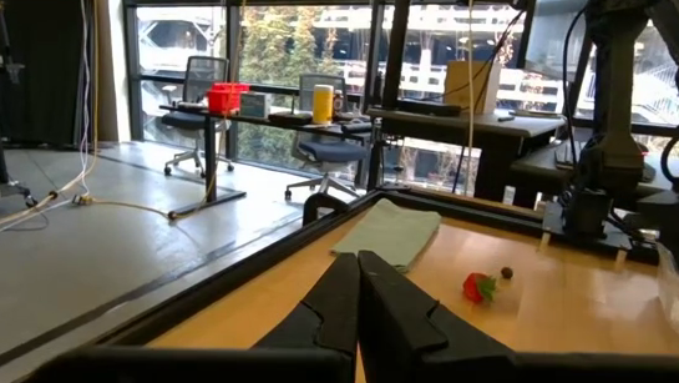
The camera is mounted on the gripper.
<question>Which is closer: the spot at (320,169), the spot at (171,9)? Answer in a sentence.</question>
<answer>Out of the spot at (320,169) and the spot at (171,9), closest to the camera is the spot at (320,169).</answer>
<question>Determine whether the spot at (401,106) or the spot at (318,21) is closer to the camera. Answer in a sentence.</question>
<answer>In this photo, of the spot at (401,106) and the spot at (318,21), the one closer to the camera is the spot at (401,106).</answer>
<question>Find the real distance, not the image one, between the spot at (391,247) and the spot at (107,278). (in m) Answer in a sentence.</question>
<answer>The estimated distance from the spot at (107,278) to the spot at (391,247) is 1.59 m.</answer>
<question>How far into the scene is the spot at (391,247), counting from the camera, in m? Answer in a sentence.</question>
<answer>The camera is separated from the spot at (391,247) by 0.57 m.</answer>
<question>Quick check: how far is the spot at (171,9) from the spot at (401,106), in m? Answer in a sentence.</question>
<answer>Between the spot at (171,9) and the spot at (401,106), the distance is 3.24 m.</answer>
<question>1.3 m: is the spot at (54,176) farther than that from the camera? True or false?</question>
<answer>True.</answer>
<question>what is distance of the spot at (107,278) to the camera
(in m) Answer in a sentence.</question>
<answer>The distance from the camera to the spot at (107,278) is 1.70 m.</answer>
